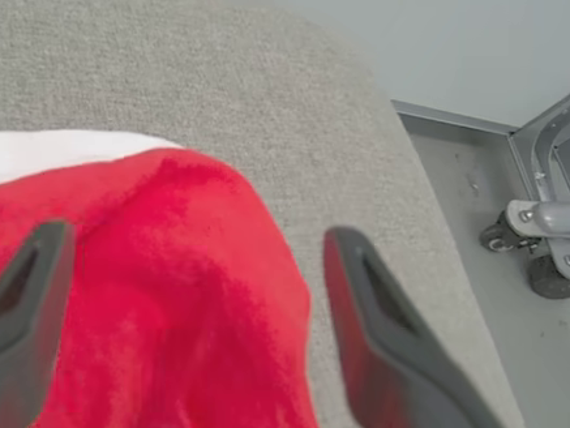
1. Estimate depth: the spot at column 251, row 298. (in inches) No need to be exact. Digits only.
6
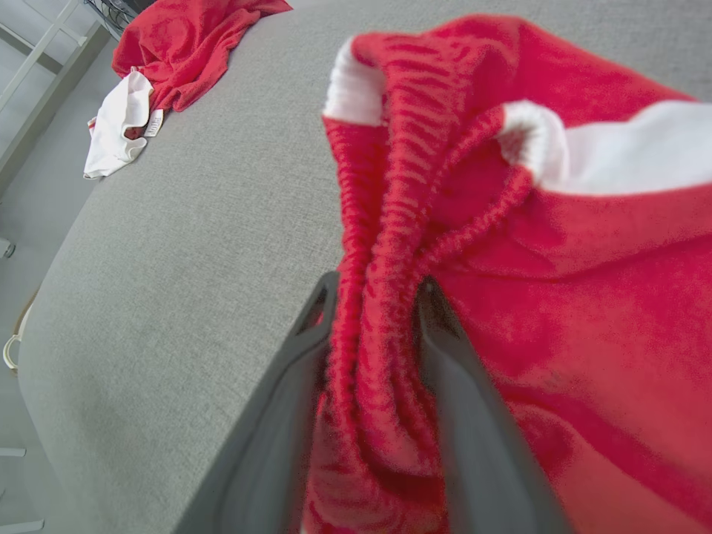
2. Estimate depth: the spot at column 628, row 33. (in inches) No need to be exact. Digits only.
6
